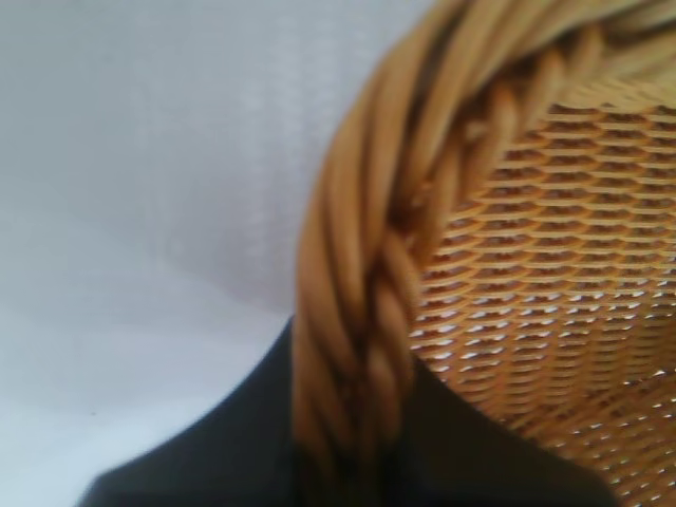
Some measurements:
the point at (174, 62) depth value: 17.5 centimeters
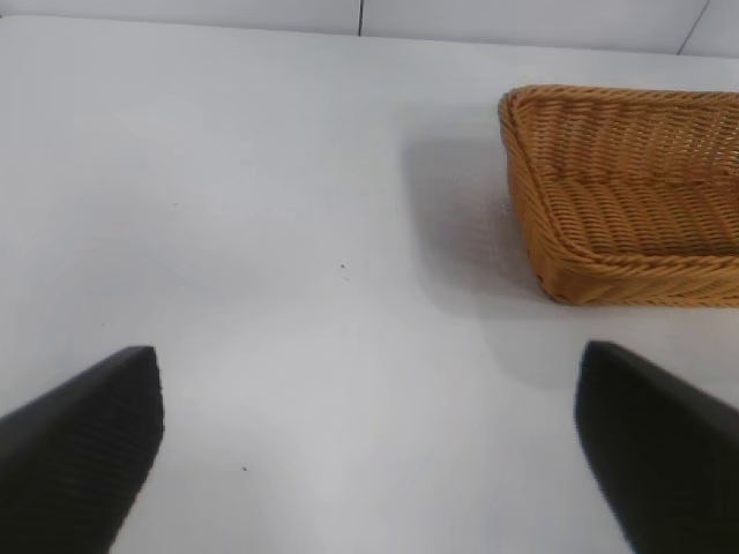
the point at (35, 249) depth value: 45.1 centimeters
